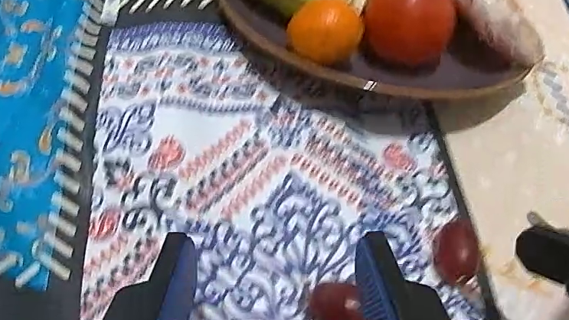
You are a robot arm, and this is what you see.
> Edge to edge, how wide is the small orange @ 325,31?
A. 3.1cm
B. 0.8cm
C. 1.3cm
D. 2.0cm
A.
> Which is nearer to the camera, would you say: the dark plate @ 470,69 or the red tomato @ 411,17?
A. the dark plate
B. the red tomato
B.
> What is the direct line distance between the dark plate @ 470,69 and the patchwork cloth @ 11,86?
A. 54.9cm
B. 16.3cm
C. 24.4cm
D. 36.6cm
C.
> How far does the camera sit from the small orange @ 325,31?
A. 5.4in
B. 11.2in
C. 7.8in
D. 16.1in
C.
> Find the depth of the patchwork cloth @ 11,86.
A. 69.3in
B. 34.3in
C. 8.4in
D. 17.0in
C.
